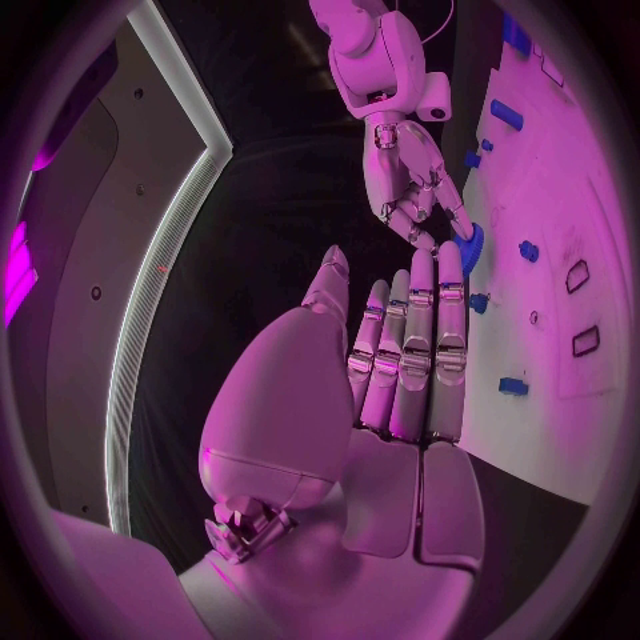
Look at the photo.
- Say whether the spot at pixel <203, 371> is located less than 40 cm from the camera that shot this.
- nope
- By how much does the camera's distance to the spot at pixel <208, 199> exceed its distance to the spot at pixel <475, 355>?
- The gap is 74.4 cm.
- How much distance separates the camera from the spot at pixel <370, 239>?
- 61.5 cm or so.
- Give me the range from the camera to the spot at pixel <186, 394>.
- 65.5 cm, roughly.
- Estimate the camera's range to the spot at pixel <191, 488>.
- It's 54.1 cm away.
